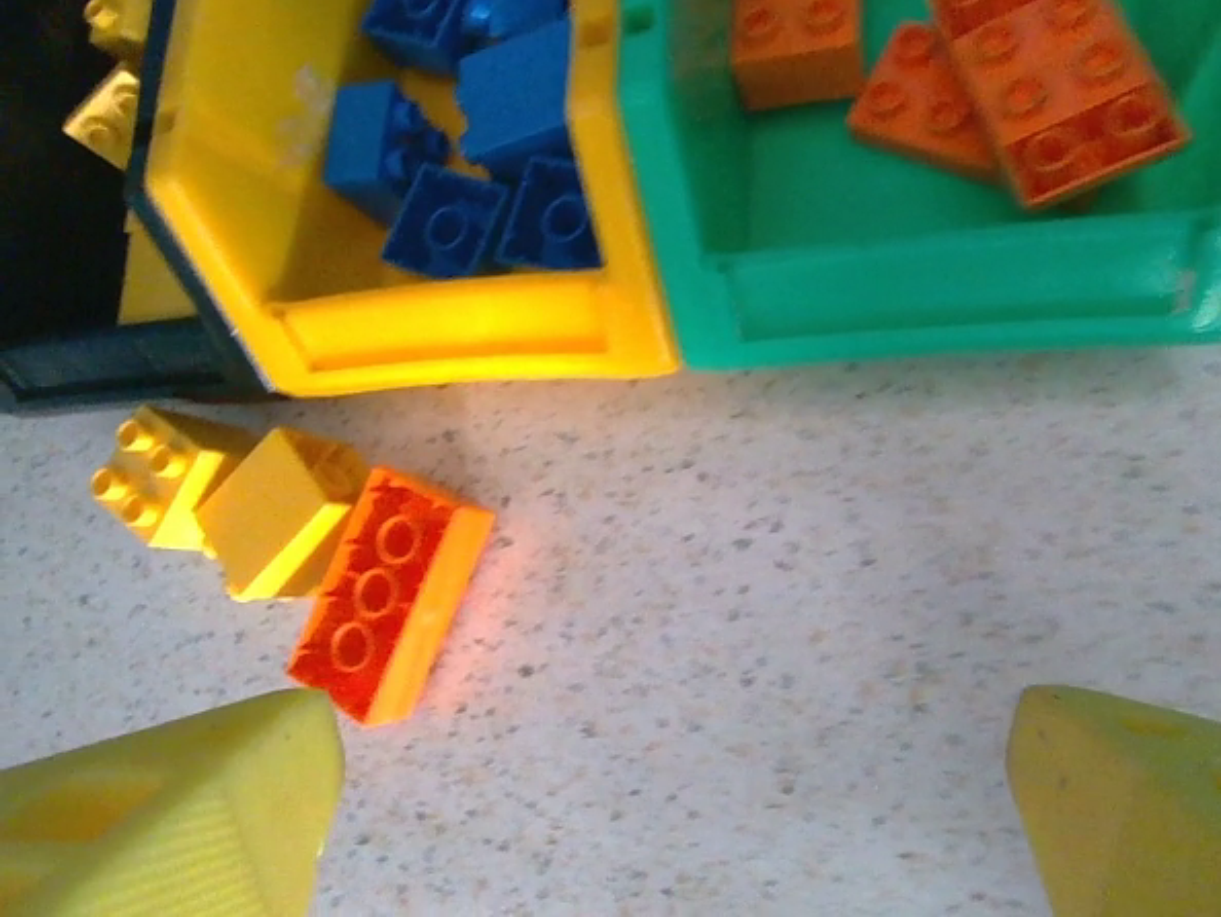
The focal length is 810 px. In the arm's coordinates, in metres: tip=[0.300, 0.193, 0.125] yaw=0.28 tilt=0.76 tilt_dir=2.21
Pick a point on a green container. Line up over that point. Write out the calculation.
Green container: at (810, 284)
Where the gripper would land: (818, 674)
Gap right in the image ~ 0.009 m
Gap up in the image ~ 0.084 m
Image right, in the arm's axes = (cos(yaw), sin(yaw)) = (cos(0.28), sin(0.28)) = (0.961, 0.276)
Image up, in the arm's axes = (-sin(yaw), cos(yaw)) = (-0.276, 0.961)
Move = gap right * image right + gap up * image up = 0.009 * (0.961, 0.276) + 0.084 * (-0.276, 0.961) = (-0.015, 0.083) m
New position = tip + move = (0.300, 0.193) + (-0.015, 0.083) = (0.285, 0.276) m
Distance to move = sqrt((-0.015)**2 + 0.083**2) = 0.084 m
Lined up already (within 0.02 m)? 0.084 >= 0.02, so no
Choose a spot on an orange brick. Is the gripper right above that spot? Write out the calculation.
Orange brick: at (796, 44)
Where the gripper would land: (818, 674)
Gap right in the image ~ 0.008 m, after correcting for the viewing angle (in raw pixels, the point is left of the landing spot)
Gap up in the image ~ 0.152 m
Image right, in the arm's axes = (cos(yaw), sin(yaw)) = (cos(0.28), sin(0.28)) = (0.961, 0.276)
Image up, in the arm's axes = (-sin(yaw), cos(yaw)) = (-0.276, 0.961)
Move = gap right * image right + gap up * image up = 0.008 * (0.961, 0.276) + 0.152 * (-0.276, 0.961) = (-0.034, 0.148) m
New position = tip + move = (0.300, 0.193) + (-0.034, 0.148) = (0.266, 0.341) m
Distance to move = sqrt((-0.034)**2 + 0.148**2) = 0.152 m
Lined up (within 0.02 m)? 0.152 >= 0.02, so no
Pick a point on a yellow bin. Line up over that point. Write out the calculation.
Yellow bin: at (268, 42)
Where the gripper would land: (818, 674)
Gap right in the image ~ -0.128 m
Gap up in the image ~ 0.166 m
Image right, in the arm's axes = (cos(yaw), sin(yaw)) = (cos(0.28), sin(0.28)) = (0.961, 0.276)
Image up, in the arm's axes = (-sin(yaw), cos(yaw)) = (-0.276, 0.961)
Move = gap right * image right + gap up * image up = -0.128 * (0.961, 0.276) + 0.166 * (-0.276, 0.961) = (-0.169, 0.124) m
New position = tip + move = (0.300, 0.193) + (-0.169, 0.124) = (0.131, 0.317) m
Distance to move = sqrt((-0.169)**2 + 0.124**2) = 0.210 m
Lined up already (within 0.02 m)? 0.210 >= 0.02, so no
